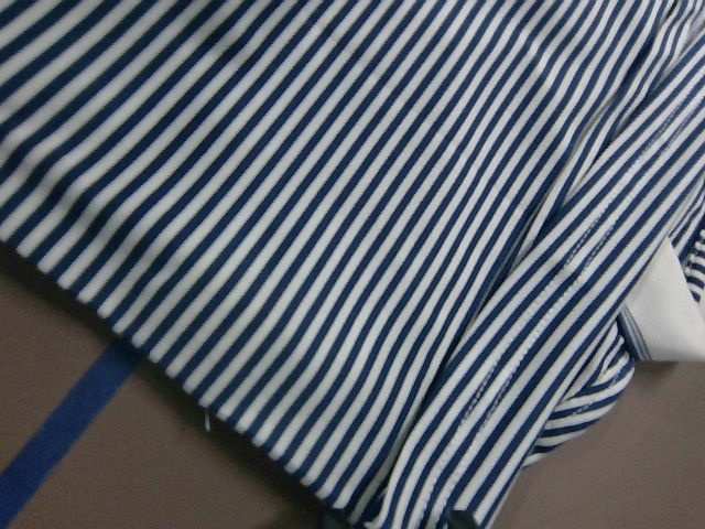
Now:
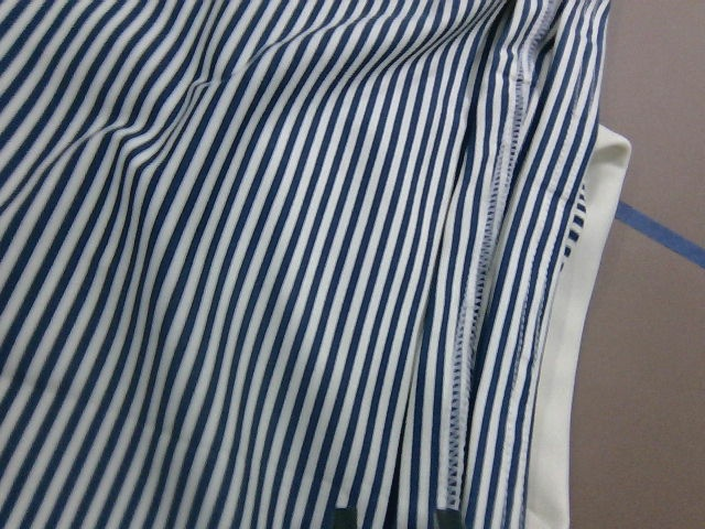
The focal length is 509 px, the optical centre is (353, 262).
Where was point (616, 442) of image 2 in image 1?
out of view
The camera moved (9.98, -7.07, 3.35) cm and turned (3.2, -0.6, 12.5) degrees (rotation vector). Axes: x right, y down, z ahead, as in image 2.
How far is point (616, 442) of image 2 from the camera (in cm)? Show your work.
In image 1: out of view, so can't triangulate
Estimated depth ~ 20.4 cm
